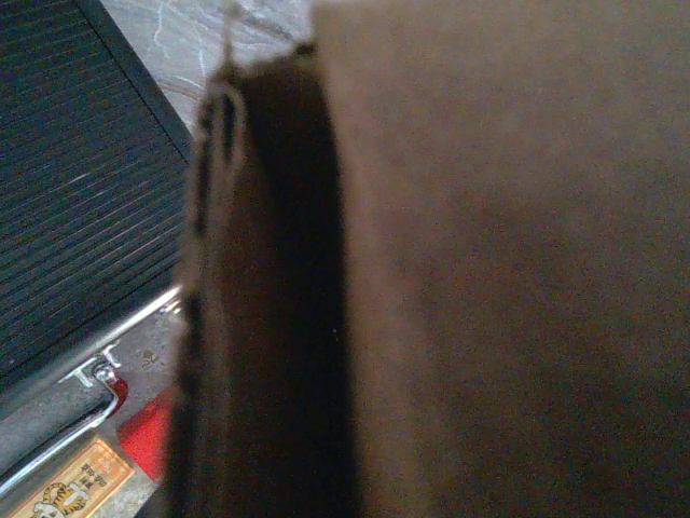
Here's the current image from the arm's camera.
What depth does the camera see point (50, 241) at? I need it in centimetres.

Depth: 17.9 cm.

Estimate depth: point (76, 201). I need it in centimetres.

Maybe 18.6 cm.

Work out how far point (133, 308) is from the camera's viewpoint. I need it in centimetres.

Roughly 19.6 cm.

